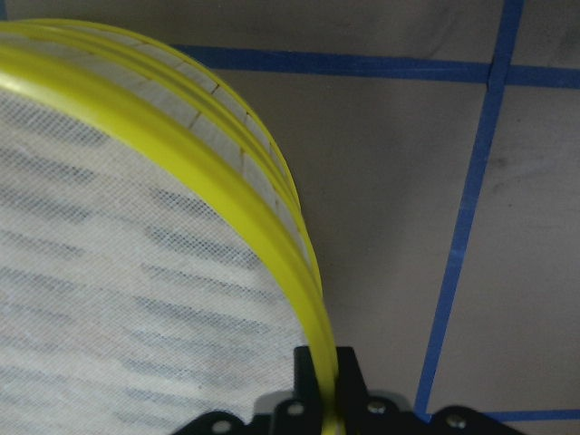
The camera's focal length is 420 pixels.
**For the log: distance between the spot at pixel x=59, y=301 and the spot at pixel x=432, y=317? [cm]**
21.3 cm or so.

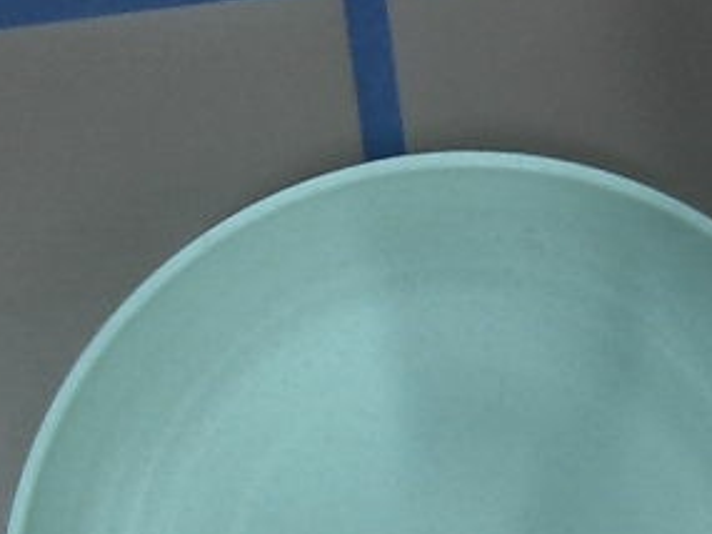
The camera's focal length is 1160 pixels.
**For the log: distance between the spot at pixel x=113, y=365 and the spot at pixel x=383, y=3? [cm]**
10.4 cm or so.

